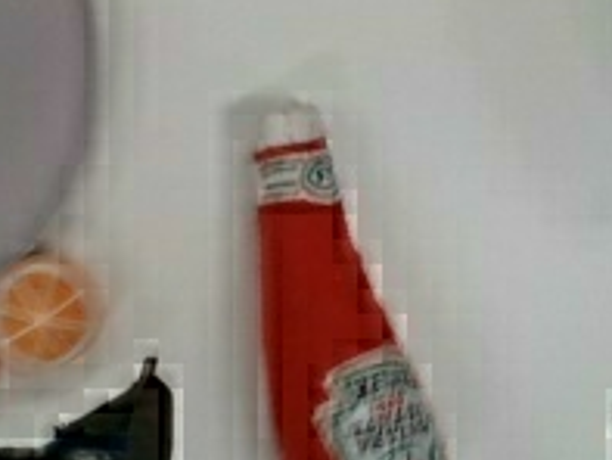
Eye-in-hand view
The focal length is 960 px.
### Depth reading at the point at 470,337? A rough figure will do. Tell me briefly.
Roughly 44 cm from the viewpoint.

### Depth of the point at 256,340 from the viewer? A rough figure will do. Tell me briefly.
44 cm, roughly.

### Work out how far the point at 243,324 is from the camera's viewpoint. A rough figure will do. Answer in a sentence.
It's about 44 cm away.

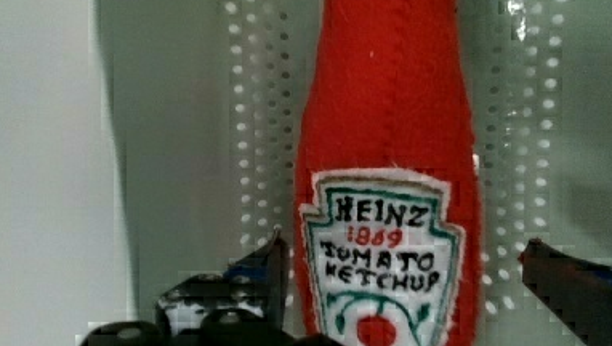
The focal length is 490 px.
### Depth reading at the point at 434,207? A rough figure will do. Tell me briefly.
Roughly 16 cm from the viewpoint.

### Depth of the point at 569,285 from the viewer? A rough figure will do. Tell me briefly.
14 cm, roughly.

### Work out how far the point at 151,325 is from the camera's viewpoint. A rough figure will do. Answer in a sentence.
It's about 10 cm away.

